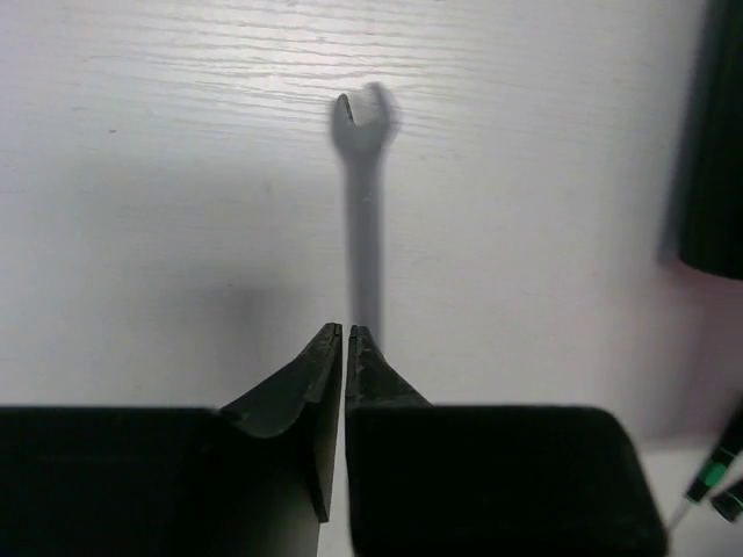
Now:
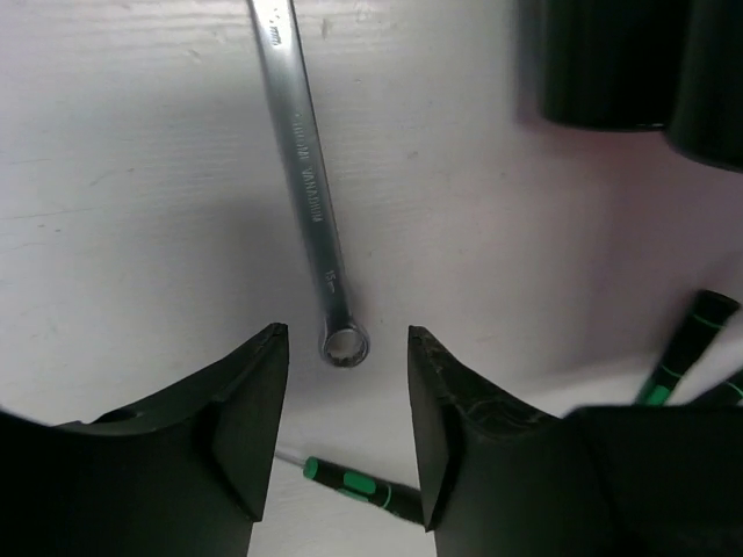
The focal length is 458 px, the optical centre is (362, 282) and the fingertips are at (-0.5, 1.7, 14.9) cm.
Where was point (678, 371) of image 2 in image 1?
[732, 451]
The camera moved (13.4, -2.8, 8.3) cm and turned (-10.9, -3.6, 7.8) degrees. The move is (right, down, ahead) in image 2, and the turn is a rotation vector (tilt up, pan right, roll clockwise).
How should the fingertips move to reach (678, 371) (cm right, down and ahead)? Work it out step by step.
In image 1: (732, 451)
Lens distortion: small
With the camera's turn undone = (732, 451) rotated by (10.9, 3.6, -7.8) degrees = (780, 311)
Disparity in x = 780 − 678 = 102 px
Pixels from centre = 780 − 362 = 418 px
Depth = (focal length × move right − pixels from centre × move ahead) ÷ disparity = (458 × 13.4 − 418 × 8.3) ÷ 102 = (6137.2 − 3469.4) ÷ 102 = 2667.8 ÷ 102 = 26.2 cm
Right of the camera ≈ 18.4 cm
Down from the camera ≈ 5.2 cm
From the fingertips = (right, down, depth) − fingertips = (18.4, 5.2, 26.2) − (-0.5, 1.7, 14.9) = (18.9, 3.5, 11.3) cm
Between the fingers? no
